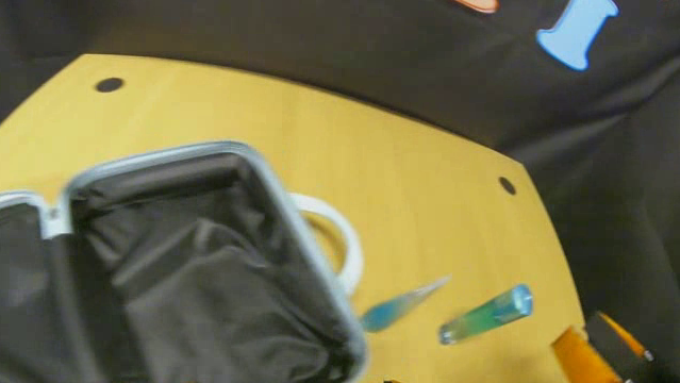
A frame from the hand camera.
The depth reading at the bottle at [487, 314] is 32.1 centimetres.
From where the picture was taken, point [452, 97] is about 62.0 centimetres away.
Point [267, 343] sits 27.3 centimetres from the camera.
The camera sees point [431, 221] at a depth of 50.4 centimetres.
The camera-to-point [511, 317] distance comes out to 29.9 centimetres.
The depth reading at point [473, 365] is 35.1 centimetres.
